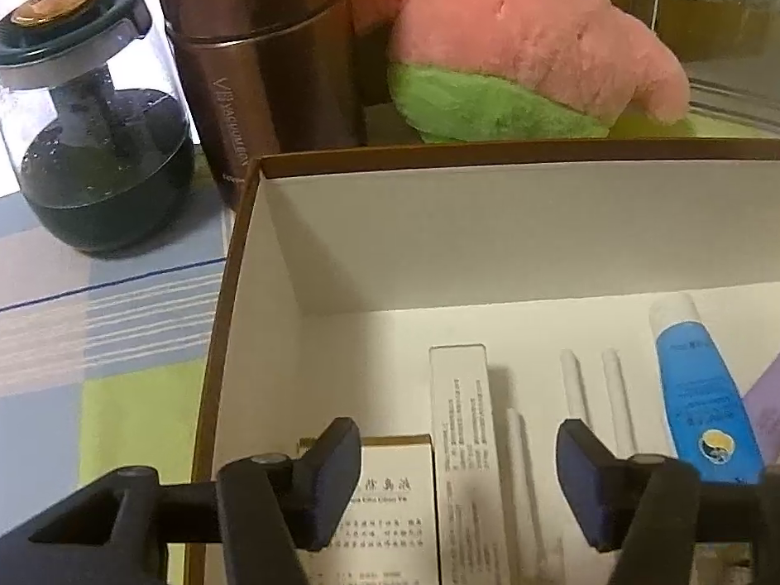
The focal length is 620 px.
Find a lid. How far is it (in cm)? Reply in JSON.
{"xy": [70, 36], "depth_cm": 26.0}
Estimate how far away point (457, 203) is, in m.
0.29
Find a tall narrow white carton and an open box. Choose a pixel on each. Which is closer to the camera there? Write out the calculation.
Tall narrow white carton: pixel (468, 443), depth ≈ 25.8 cm
Open box: pixel (543, 228), depth ≈ 30.5 cm
Comparison: 25.8 < 30.5
Answer: tall narrow white carton
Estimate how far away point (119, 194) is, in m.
0.33
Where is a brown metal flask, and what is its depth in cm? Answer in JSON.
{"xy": [261, 30], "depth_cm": 29.6}
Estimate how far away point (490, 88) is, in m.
0.35
